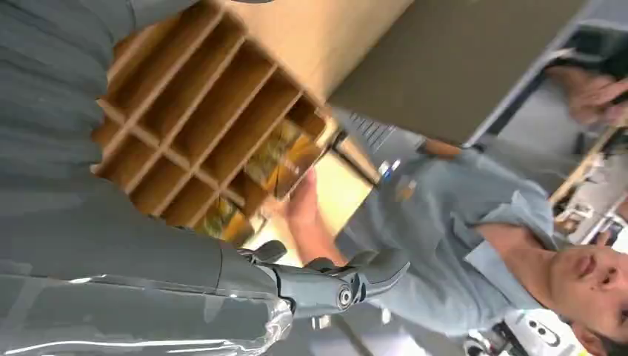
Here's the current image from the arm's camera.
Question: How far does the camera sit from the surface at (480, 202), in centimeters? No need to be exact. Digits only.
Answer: 75

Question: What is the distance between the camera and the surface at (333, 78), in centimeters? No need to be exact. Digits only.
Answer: 42

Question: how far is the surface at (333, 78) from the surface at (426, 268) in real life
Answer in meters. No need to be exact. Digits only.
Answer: 0.45

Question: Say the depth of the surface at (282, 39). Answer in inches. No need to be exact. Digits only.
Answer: 13

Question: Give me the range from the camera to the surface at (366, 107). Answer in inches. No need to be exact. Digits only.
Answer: 14

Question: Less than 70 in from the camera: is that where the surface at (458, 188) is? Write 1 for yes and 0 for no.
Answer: 1

